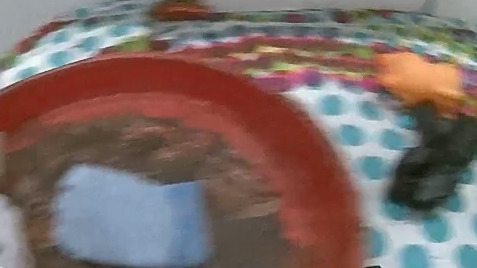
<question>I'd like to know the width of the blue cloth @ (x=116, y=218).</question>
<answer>Maybe 5.6cm.</answer>
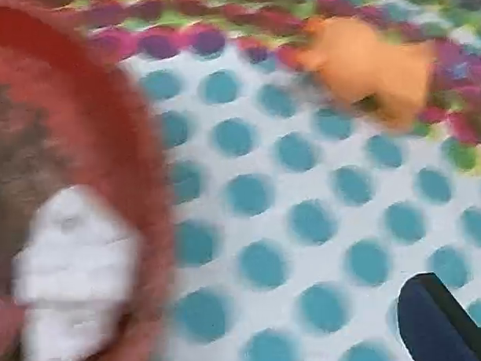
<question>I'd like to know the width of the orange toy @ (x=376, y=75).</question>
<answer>Maybe 4.6cm.</answer>
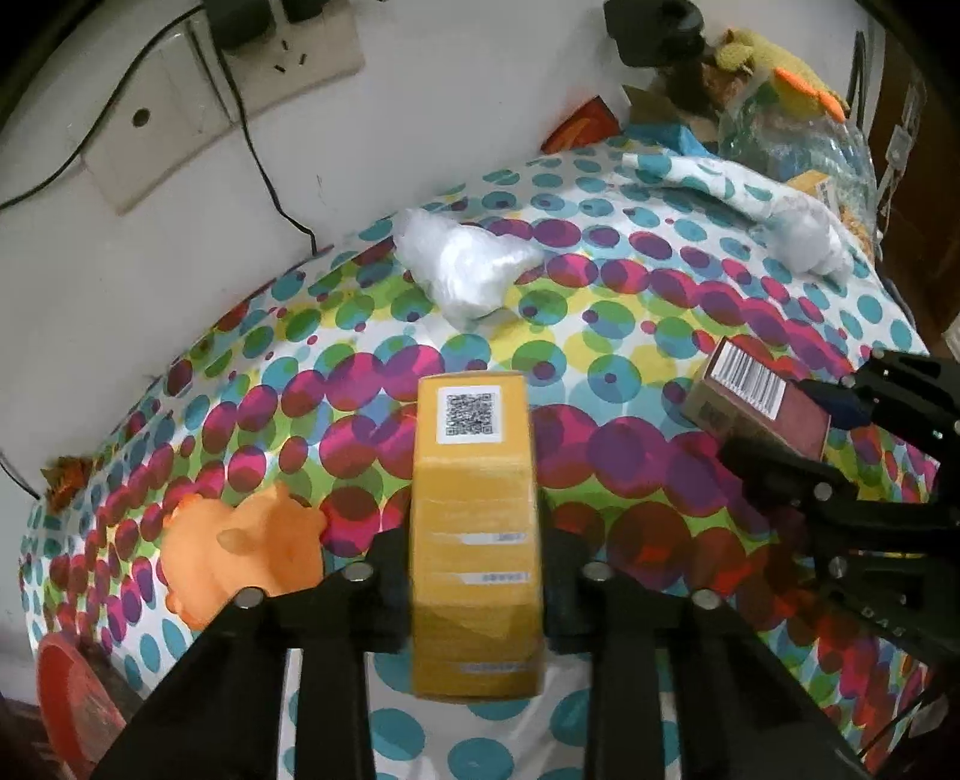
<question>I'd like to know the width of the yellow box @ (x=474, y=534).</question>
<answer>Maybe 3.0cm.</answer>
